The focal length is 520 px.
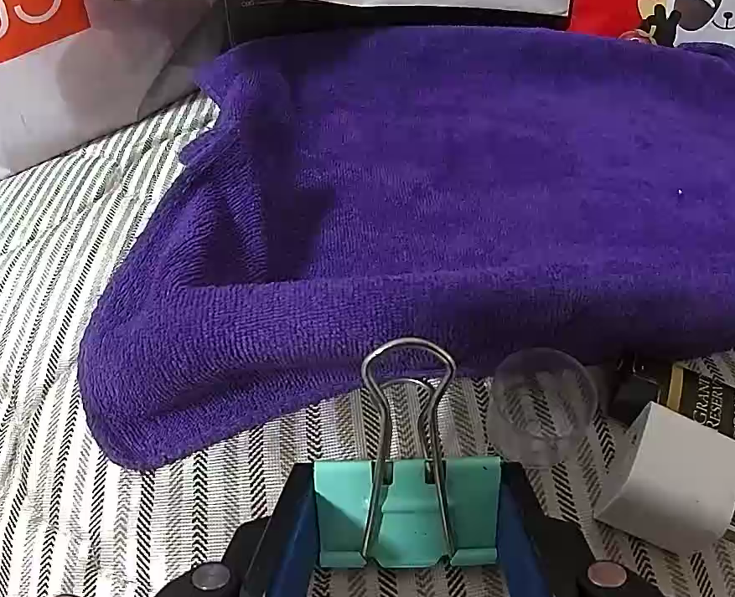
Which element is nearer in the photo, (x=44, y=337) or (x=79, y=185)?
(x=44, y=337)

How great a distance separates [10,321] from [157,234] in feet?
0.322

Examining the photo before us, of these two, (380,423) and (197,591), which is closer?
(197,591)

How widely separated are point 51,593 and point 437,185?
195 millimetres

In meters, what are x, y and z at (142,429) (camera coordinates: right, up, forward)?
(-0.062, -0.034, 0.127)

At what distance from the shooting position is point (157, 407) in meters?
0.125

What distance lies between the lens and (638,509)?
0.319 feet

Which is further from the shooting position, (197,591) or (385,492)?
(385,492)

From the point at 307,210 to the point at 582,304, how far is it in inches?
4.27

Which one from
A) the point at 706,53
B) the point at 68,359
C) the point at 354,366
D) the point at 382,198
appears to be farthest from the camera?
the point at 706,53

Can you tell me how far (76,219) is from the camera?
218mm

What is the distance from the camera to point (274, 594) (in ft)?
0.230

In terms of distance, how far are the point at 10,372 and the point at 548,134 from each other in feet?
0.841

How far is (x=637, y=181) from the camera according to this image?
204mm

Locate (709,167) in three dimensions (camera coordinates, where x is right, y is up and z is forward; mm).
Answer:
(174, 72, 217)

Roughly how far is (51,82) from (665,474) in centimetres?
31.1

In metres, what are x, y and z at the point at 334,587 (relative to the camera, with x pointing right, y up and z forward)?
(-0.009, -0.066, 0.105)

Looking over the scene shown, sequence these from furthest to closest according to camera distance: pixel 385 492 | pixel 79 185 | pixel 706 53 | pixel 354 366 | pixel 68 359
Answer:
pixel 706 53 → pixel 79 185 → pixel 68 359 → pixel 354 366 → pixel 385 492

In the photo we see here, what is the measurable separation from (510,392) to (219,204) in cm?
10.1

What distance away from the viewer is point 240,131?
177 mm

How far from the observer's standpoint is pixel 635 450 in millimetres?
100

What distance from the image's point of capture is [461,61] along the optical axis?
0.860 ft

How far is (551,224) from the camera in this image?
18.3 centimetres
